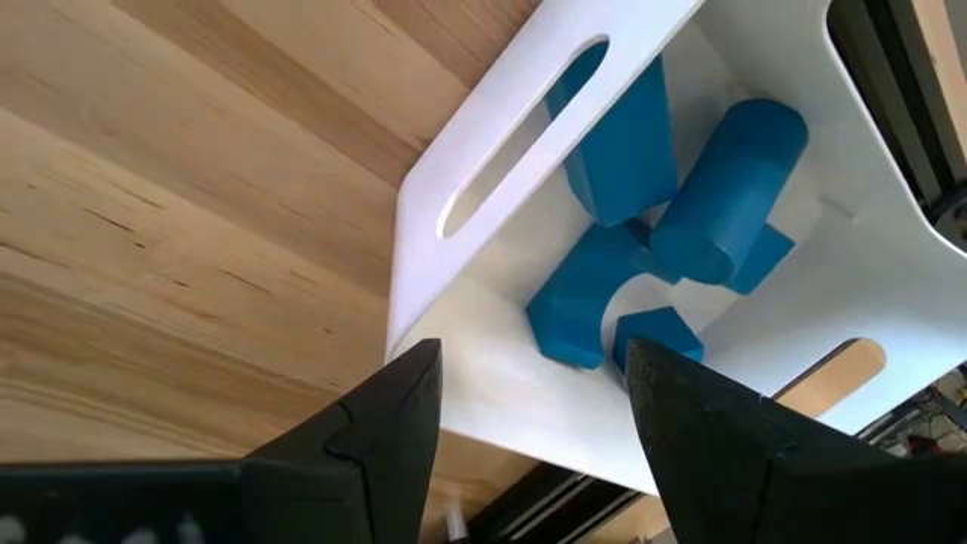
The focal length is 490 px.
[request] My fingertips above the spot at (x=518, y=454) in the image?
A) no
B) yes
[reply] B
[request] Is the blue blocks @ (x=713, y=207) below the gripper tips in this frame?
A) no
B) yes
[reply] A
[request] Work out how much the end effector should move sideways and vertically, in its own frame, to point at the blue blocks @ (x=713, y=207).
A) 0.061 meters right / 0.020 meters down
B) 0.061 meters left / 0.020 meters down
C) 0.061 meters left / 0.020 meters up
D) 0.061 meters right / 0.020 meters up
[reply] D
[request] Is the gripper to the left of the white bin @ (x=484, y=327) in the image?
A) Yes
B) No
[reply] B
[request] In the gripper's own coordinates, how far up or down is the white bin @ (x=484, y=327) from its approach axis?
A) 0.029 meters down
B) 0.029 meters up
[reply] A
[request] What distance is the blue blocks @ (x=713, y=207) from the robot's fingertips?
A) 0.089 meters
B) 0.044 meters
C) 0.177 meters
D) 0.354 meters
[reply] A
